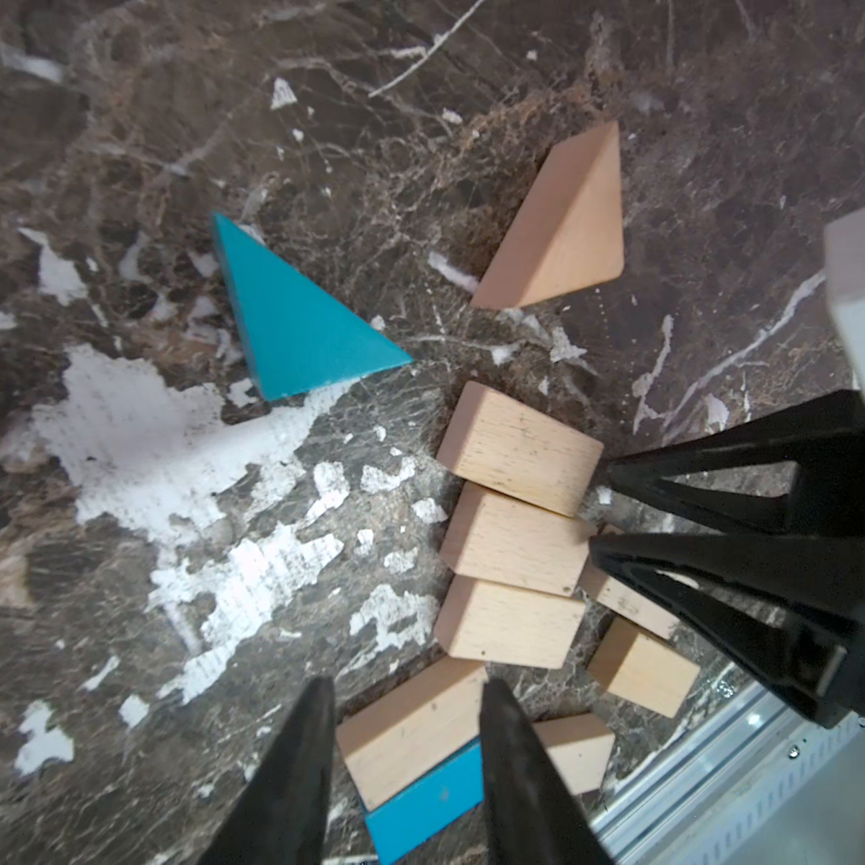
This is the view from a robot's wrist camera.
From the wrist camera, does the tan triangle @ (560, 254) show up left or right of the gripper?
Right
Is the closest approach of the TCP's axis to the tan rectangle @ (420, 722) within 4.6 cm?
No
How far does the TCP still need to travel forward to reach the level of the blue rectangle @ (445, 794)? In centimetres, please.
About 5.0 cm
Tell me the horizontal and vertical moves to align the end effector with the blue triangle @ (310, 344). In centimetres, please.
2.4 cm to the left, then 5.3 cm up
Sideways adjustment for the blue rectangle @ (445, 794)? In centimetres, please.
1.5 cm to the right
How far ahead of the fingertips is the blue triangle @ (310, 344), measured along the gripper's pointing direction? In centimetres, please.
About 5.1 cm
